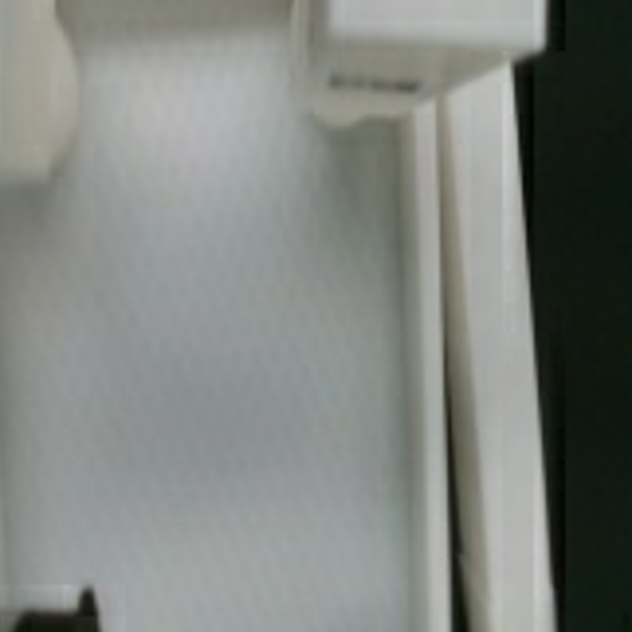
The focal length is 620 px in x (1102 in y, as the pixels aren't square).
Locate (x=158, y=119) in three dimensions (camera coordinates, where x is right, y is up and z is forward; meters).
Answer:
(-0.053, 0.037, 0.209)

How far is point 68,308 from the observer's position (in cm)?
21.1

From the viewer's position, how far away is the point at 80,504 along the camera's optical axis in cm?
21.5

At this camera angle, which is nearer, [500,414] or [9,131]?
[9,131]

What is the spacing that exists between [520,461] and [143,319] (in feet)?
0.421

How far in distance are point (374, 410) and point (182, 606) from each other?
0.259 feet

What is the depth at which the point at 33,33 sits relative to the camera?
0.548 ft

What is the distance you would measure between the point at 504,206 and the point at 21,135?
139 millimetres

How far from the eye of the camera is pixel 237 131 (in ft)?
0.694

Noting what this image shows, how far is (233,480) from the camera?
0.719 ft

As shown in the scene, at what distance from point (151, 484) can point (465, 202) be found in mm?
119

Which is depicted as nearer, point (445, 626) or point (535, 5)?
point (535, 5)

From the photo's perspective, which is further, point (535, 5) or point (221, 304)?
point (221, 304)

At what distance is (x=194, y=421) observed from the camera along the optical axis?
0.217m

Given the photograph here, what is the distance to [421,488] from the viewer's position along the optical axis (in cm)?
22.5

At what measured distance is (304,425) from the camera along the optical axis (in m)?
0.220

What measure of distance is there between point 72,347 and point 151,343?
26 millimetres

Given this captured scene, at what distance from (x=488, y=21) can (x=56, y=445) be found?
0.178m

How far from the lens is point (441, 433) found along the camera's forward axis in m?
0.200

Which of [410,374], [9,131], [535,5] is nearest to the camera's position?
[535,5]

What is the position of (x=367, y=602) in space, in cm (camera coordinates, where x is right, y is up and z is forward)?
(1.9, -5.9, 22.6)

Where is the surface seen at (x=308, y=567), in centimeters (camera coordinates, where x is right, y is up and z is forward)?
(-0.3, -5.1, 22.4)

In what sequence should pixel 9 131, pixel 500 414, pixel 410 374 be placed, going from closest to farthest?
1. pixel 9 131
2. pixel 500 414
3. pixel 410 374
